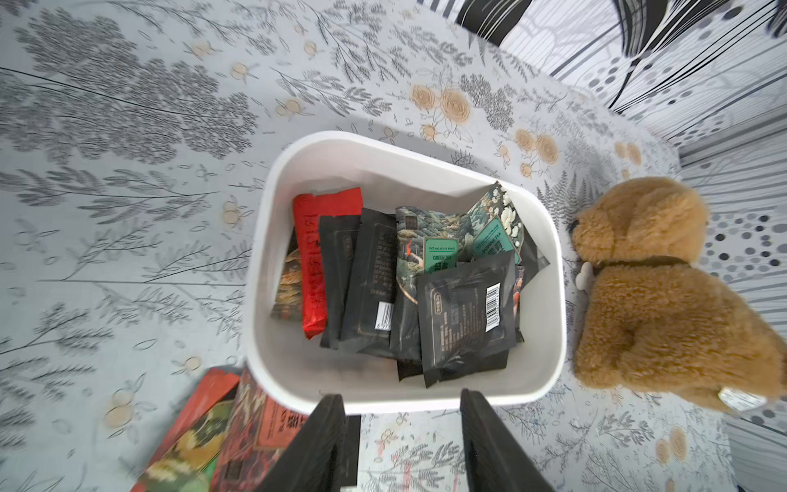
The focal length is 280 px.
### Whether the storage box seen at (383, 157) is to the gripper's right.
No

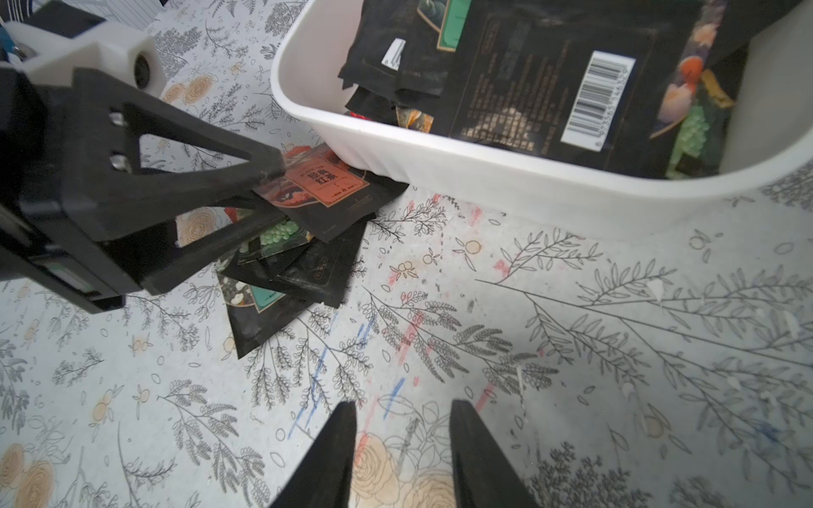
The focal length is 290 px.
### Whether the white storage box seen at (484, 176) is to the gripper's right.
Yes

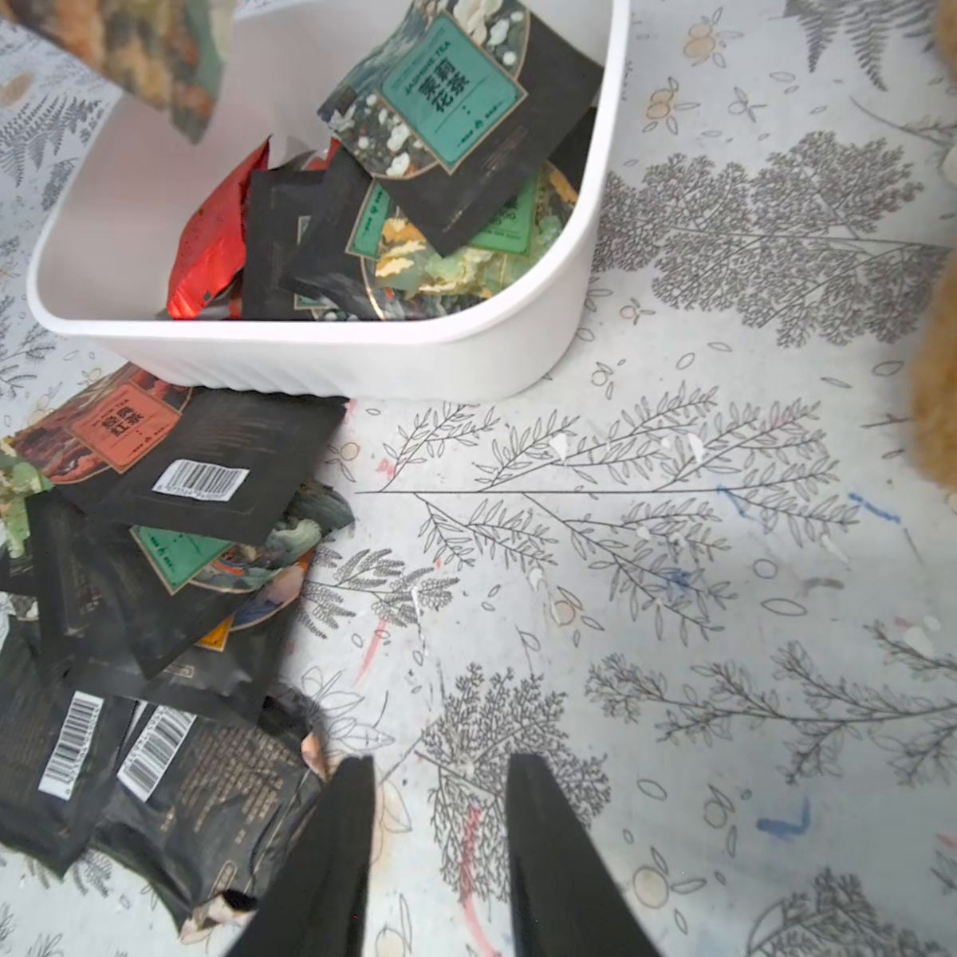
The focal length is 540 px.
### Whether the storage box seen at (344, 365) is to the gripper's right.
No

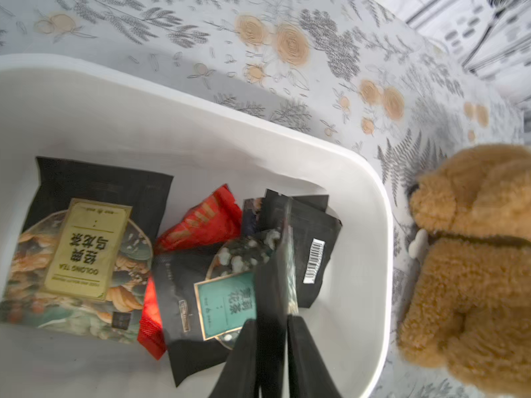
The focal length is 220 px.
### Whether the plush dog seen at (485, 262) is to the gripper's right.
Yes

